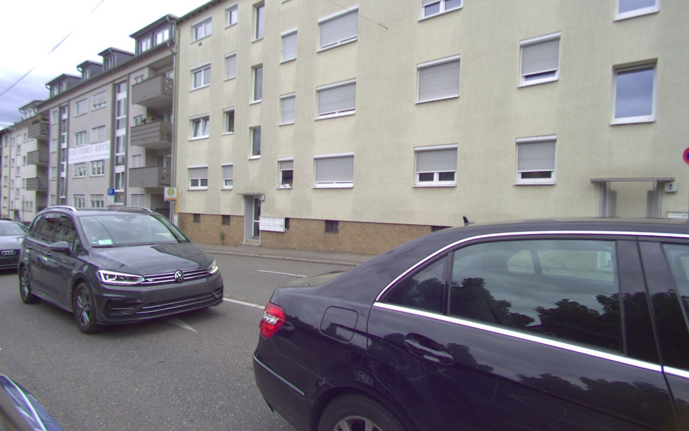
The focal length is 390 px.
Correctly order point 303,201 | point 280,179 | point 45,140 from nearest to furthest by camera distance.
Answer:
point 303,201, point 280,179, point 45,140

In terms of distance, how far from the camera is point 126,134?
29002mm

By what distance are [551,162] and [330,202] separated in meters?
8.34

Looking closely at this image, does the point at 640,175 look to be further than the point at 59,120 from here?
No

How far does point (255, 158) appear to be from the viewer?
1974 cm

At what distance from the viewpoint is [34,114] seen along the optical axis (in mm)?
45662

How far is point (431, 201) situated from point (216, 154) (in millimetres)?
13162

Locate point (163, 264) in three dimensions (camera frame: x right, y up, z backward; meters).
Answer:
(-2.44, -0.64, -5.23)

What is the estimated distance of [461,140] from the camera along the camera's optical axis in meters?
13.0

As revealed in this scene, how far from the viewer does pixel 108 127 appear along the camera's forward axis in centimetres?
3101

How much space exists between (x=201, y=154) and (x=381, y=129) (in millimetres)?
12263

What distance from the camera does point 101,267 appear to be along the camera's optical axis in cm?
476

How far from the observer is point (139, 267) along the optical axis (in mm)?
4891

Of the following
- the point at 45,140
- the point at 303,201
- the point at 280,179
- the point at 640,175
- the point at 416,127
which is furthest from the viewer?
the point at 45,140

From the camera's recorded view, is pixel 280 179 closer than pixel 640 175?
No

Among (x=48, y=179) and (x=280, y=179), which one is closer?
(x=280, y=179)

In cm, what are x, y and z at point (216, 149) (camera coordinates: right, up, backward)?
(-711, 358, -2158)

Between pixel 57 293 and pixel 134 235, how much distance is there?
1451mm

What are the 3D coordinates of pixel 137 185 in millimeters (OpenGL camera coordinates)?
(-13587, 1891, -25445)

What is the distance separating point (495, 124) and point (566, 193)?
290 centimetres

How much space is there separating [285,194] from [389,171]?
571cm

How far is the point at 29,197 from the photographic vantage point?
4413 cm

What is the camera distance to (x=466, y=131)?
42.1 ft
